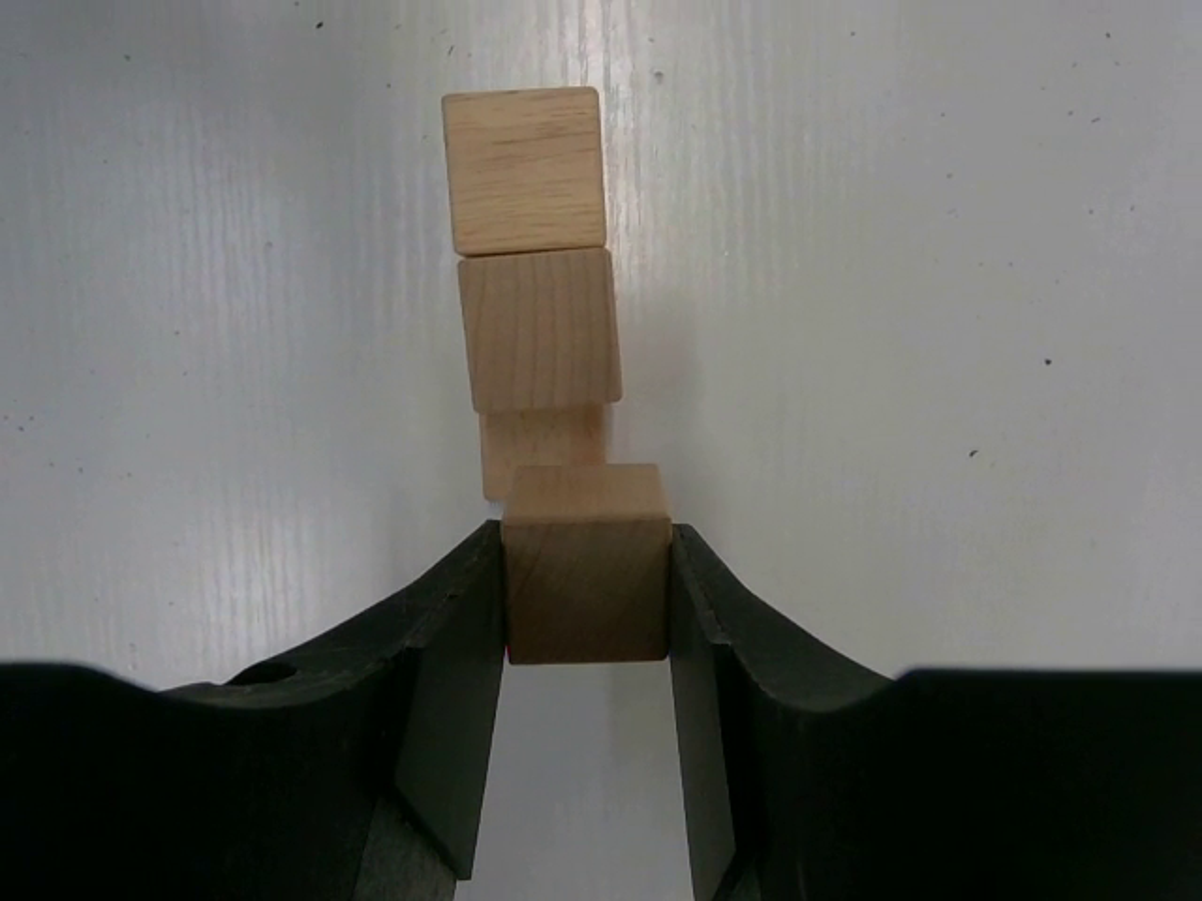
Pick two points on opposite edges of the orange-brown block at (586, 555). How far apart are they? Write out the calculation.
Real size ≈ 3.7 cm
Opposite edges: (586, 468), (586, 661)
Apparent size = 661 - 468 = 193 px
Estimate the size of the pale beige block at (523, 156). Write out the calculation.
Real size ≈ 3.0 cm
Opposite edges: (519, 90), (530, 251)
Apparent size = √((530 - 519)² + (251 - 90)²) = 161 px
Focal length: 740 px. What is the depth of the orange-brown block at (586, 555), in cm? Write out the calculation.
Distance = focal length × real size / apparent size = 740 × 3.7 / 193 = 14.2 cm
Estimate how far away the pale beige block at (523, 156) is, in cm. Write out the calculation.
Distance = focal length × real size / apparent size = 740 × 3.0 / 161 = 13.8 cm
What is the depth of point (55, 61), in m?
0.171
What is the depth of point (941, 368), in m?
0.192
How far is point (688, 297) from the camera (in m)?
0.186
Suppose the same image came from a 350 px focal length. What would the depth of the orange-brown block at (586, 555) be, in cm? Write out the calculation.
Distance = focal length × real size / apparent size = 350 × 3.7 / 193 = 6.7 cm
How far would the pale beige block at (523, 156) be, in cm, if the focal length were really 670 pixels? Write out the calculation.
Distance = focal length × real size / apparent size = 670 × 3.0 / 161 = 12.5 cm
